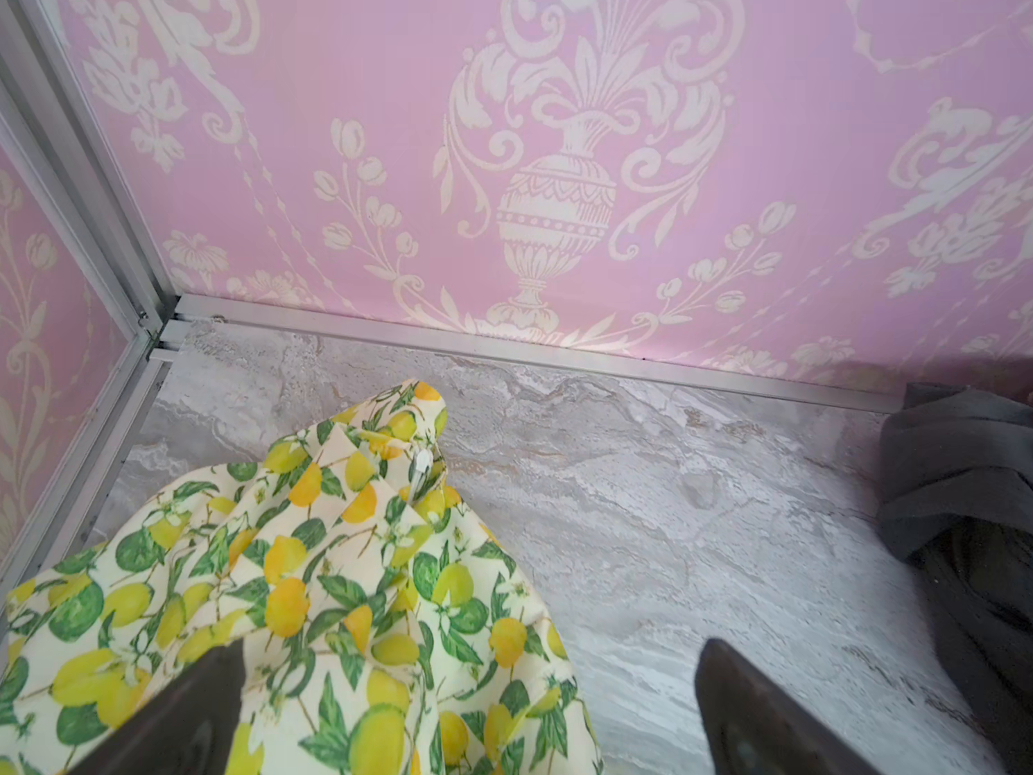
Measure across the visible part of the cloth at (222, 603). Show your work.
Physical size ≈ 27.9 cm
Endpoints: (8, 605), (542, 601)
Apparent size = sqrt((542 - 8)^2 + (605 - 601)^2) = 534 px
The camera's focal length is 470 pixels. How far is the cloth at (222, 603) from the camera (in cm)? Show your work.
Depth = focal length * physical size / apparent size = 470 * 27.9 / 534 = 24.6 cm
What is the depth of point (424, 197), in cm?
33.1
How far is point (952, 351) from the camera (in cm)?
41.6
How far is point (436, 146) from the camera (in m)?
0.303
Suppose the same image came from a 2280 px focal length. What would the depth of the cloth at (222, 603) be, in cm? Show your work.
Depth = focal length * physical size / apparent size = 2280 * 27.9 / 534 = 119.1 cm
